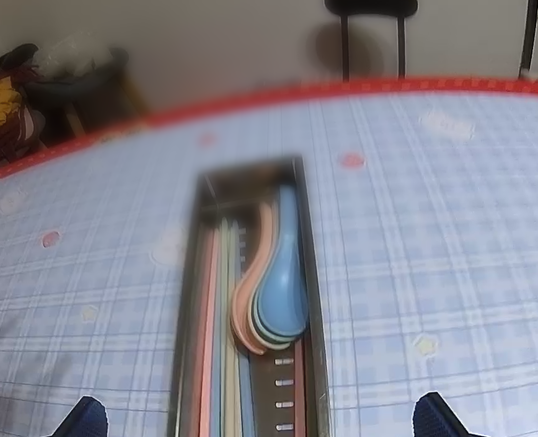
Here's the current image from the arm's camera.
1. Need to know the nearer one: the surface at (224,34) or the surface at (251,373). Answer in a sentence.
Weighing the surface at (224,34) against the surface at (251,373) for camera distance, the nearer is the surface at (251,373).
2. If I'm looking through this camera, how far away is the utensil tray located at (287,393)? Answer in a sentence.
Seen from the camera, the utensil tray located at (287,393) lies at a depth of 9 inches.
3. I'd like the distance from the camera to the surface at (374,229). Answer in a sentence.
Seen from the camera, the surface at (374,229) lies at a depth of 13 inches.
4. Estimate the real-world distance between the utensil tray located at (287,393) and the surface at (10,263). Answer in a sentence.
The utensil tray located at (287,393) and the surface at (10,263) sit about 15 inches from each other.
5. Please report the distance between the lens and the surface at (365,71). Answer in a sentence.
In this image, the depth of the surface at (365,71) is roughly 47 inches.
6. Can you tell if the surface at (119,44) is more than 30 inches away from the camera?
yep
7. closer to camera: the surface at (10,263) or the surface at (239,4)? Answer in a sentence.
Of the surface at (10,263) and the surface at (239,4), the one in front from the camera's view is the surface at (10,263).
